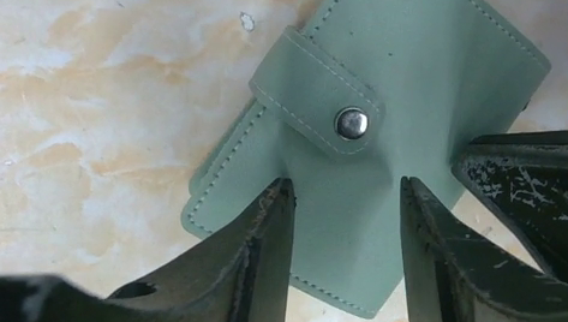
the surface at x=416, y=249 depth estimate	10.8 centimeters.
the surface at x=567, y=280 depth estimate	13.6 centimeters.
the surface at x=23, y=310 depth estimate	3.5 centimeters.
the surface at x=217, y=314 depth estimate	6.5 centimeters.
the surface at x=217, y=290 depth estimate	7.4 centimeters.
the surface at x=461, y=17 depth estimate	14.6 centimeters.
